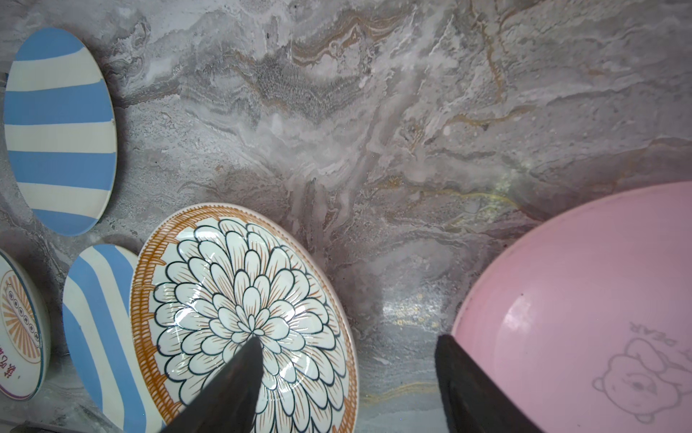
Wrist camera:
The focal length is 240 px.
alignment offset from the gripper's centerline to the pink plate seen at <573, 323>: Right 5.0 inches, down 1.0 inches.
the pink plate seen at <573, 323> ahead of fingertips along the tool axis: 1.2 inches.
